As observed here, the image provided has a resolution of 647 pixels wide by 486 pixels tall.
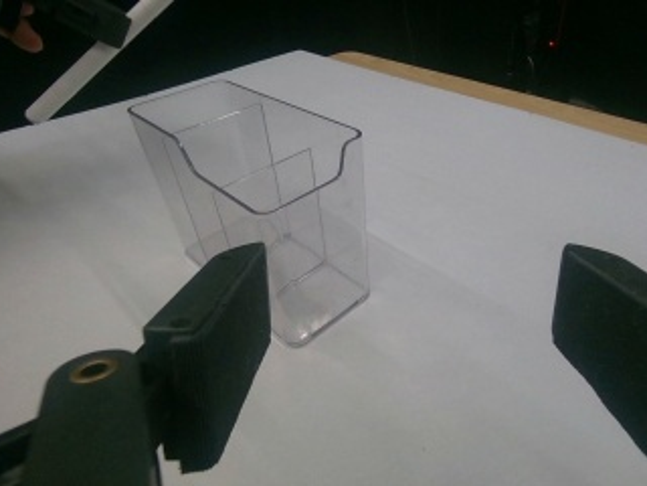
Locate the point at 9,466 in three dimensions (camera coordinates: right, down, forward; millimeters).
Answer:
(-39, 28, 58)

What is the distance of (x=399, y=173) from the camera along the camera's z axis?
1.220ft

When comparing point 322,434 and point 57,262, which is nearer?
point 322,434

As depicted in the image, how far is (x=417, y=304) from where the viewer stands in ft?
0.817

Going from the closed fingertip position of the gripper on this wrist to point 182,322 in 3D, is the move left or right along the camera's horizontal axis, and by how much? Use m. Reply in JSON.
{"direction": "left", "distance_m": 0.040}

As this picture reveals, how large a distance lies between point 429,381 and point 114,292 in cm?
20.0

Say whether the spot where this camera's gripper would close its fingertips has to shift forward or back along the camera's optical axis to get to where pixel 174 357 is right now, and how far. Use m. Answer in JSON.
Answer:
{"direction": "back", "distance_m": 0.045}

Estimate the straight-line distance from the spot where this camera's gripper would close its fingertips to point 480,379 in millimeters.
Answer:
125

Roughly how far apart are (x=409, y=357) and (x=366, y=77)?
45.4 centimetres

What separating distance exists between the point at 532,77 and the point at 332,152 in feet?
7.074

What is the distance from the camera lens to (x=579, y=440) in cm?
17.7

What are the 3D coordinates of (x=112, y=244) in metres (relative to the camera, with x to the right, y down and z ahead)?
(-0.150, 0.001, 0.328)

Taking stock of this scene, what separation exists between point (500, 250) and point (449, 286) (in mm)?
51

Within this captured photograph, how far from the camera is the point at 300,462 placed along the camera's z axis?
0.608 feet

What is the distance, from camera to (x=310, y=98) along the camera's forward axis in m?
0.533

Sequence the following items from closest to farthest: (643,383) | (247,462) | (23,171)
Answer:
(643,383), (247,462), (23,171)

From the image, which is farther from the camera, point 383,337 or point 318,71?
point 318,71

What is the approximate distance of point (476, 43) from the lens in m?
1.757

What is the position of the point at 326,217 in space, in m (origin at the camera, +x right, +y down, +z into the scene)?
(0.002, -0.012, 0.203)

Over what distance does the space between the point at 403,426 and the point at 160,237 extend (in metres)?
0.221

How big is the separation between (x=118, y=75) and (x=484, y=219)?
2.095 feet

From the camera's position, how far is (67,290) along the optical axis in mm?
291

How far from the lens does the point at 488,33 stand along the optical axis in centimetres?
177.0

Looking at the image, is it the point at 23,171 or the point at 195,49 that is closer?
the point at 23,171

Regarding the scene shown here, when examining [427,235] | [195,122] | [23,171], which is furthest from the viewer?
[23,171]

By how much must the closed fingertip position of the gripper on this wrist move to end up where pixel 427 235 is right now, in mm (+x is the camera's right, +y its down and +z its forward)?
(53, -11, 188)

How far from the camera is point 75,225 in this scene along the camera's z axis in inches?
13.85
